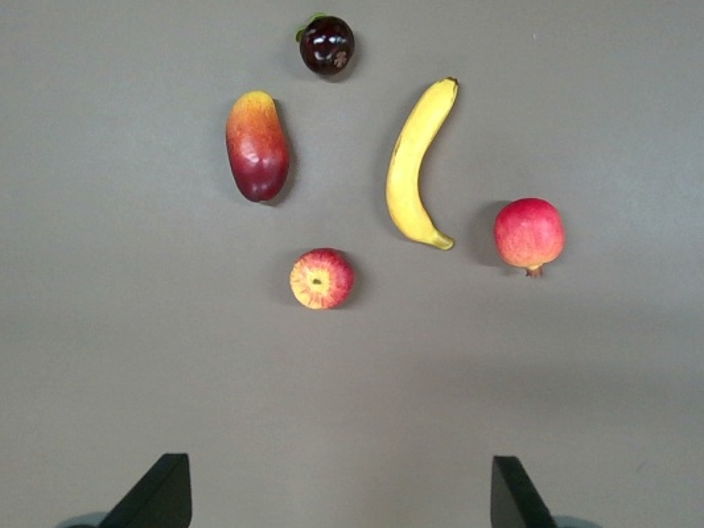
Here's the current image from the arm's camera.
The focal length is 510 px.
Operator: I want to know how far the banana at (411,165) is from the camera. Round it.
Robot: 57cm
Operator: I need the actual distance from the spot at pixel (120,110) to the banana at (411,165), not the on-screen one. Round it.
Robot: 36cm
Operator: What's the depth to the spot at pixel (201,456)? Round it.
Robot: 67cm
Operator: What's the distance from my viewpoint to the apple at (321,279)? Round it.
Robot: 57cm
